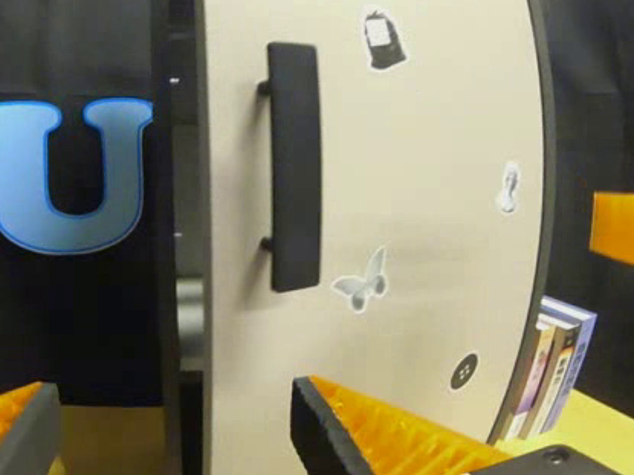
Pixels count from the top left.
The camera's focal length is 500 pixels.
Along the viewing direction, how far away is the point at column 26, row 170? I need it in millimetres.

~702 millimetres

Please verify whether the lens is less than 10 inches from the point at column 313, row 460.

yep

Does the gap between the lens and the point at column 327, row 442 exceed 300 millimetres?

nope

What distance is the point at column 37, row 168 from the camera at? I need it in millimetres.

~709 millimetres

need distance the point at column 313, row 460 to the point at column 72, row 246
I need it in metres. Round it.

~0.76 metres

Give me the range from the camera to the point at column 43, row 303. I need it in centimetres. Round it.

~77 centimetres

